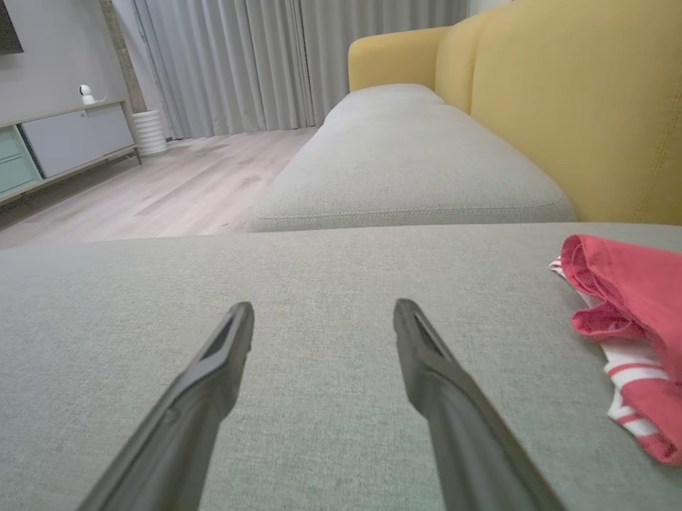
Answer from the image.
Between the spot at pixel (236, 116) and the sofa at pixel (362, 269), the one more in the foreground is the sofa at pixel (362, 269).
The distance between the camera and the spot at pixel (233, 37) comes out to 130.5 inches.
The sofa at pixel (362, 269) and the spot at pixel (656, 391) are 8.1 inches apart.
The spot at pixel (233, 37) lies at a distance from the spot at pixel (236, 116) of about 26.8 inches.
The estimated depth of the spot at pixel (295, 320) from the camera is 10.0 inches.
